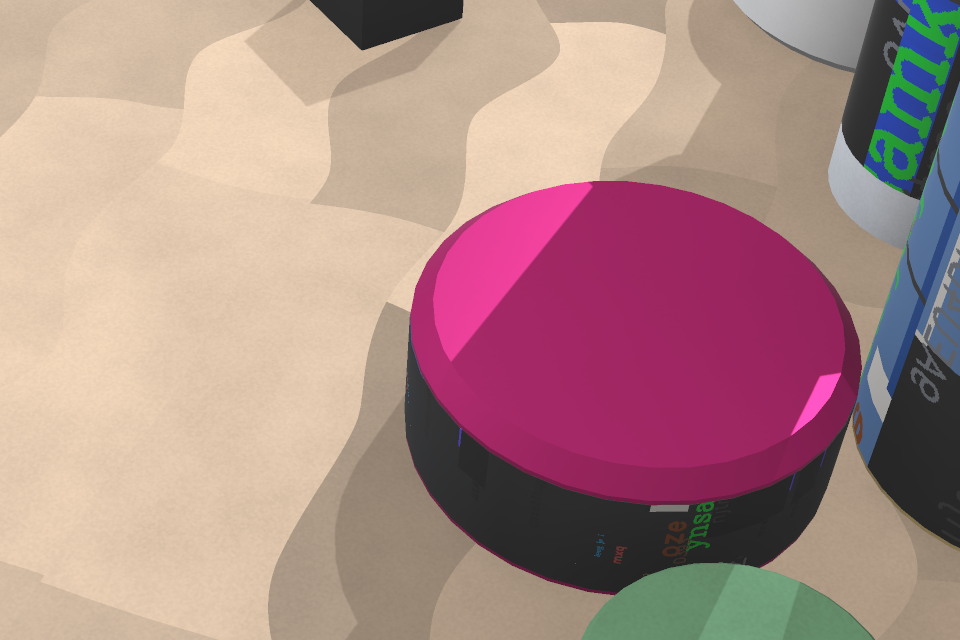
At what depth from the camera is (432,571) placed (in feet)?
0.989

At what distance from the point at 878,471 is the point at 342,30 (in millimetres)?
187

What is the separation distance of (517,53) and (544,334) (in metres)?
0.144

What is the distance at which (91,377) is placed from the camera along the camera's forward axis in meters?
0.330

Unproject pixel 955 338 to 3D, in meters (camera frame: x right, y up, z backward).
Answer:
(0.083, -0.003, -0.285)

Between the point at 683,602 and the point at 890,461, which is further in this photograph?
the point at 890,461

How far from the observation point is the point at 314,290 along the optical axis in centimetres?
35.4

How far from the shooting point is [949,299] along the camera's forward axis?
284 millimetres

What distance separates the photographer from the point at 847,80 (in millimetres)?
426

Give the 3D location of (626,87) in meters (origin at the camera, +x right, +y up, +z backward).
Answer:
(0.037, 0.059, -0.416)

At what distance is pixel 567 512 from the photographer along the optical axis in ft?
0.927

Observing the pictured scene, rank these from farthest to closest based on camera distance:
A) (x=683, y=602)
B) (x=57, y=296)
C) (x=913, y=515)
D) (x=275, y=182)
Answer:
(x=275, y=182) > (x=57, y=296) > (x=913, y=515) > (x=683, y=602)

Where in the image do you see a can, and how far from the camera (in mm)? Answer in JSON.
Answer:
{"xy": [626, 383], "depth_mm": 291}

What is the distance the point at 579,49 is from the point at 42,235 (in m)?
0.149

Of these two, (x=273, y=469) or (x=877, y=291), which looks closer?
(x=273, y=469)

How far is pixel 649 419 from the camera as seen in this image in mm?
285

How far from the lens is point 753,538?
292 millimetres

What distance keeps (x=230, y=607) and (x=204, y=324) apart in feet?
0.240
